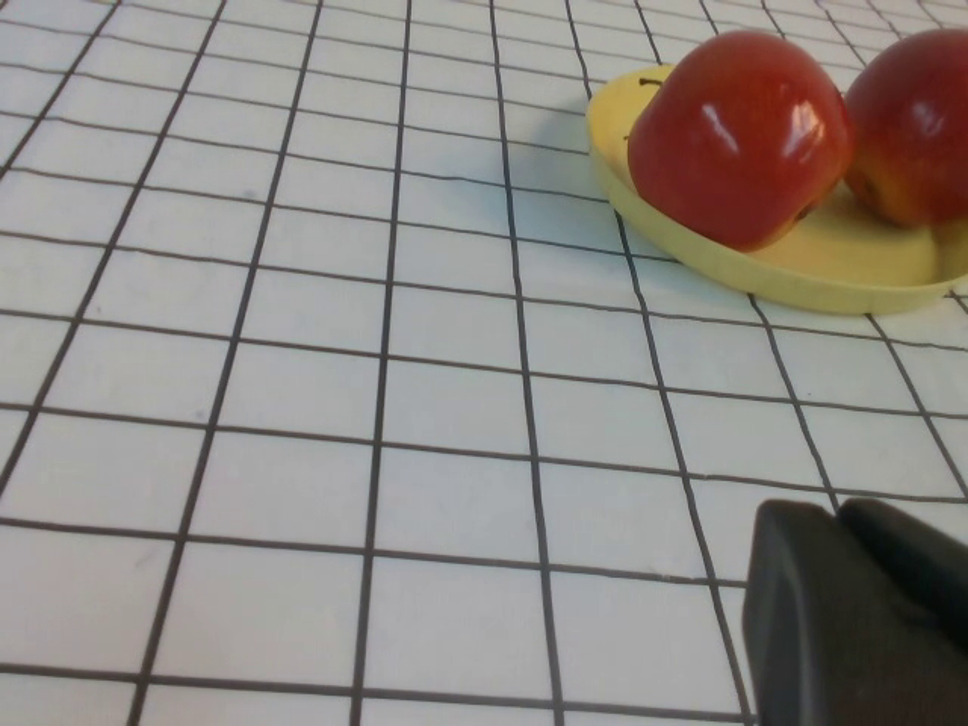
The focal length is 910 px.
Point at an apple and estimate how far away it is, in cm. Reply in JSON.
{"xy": [741, 142], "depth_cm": 32.9}
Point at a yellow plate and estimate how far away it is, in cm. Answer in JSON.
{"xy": [841, 260], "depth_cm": 38.9}
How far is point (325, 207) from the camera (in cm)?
35.9
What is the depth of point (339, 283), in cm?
32.5
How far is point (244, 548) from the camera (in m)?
0.24
